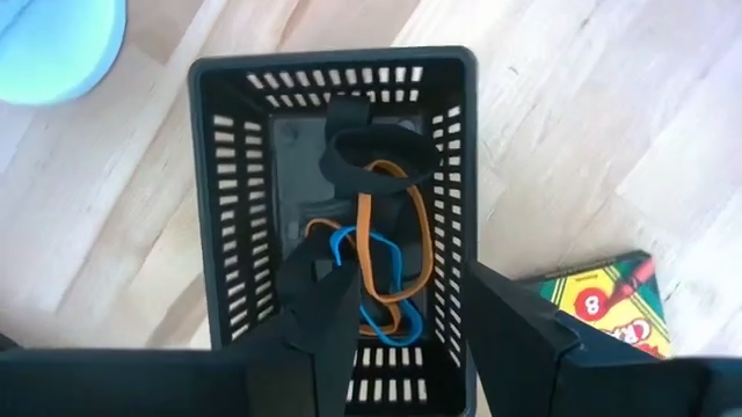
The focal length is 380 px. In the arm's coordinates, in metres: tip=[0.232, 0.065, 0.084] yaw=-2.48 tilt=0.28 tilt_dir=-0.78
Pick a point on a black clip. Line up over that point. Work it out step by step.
Black clip: pixel (365, 144)
Where the gripper would land: (400, 235)
Offset right in the picture ≈ -0.017 m
Offset up in the picture ≈ 0.046 m
Picture right, in the arm's axes = (cos(yaw), sin(yaw)) = (cos(-2.48), sin(-2.48)) = (-0.789, -0.614)
Picture up, in the arm's axes = (-sin(yaw), cos(yaw)) = (0.614, -0.789)
Move = offset right · picture right + offset up · picture up = -0.017 · (-0.789, -0.614) + 0.046 · (0.614, -0.789) = (0.042, -0.026) m
New position = tip + move = (0.232, 0.065) + (0.042, -0.026) = (0.274, 0.039) m
Length of the move = √(0.042² + (-0.026)²) = 0.049 m
Lined up before moving (within 0.02 m)? 0.049 ≥ 0.02, so no
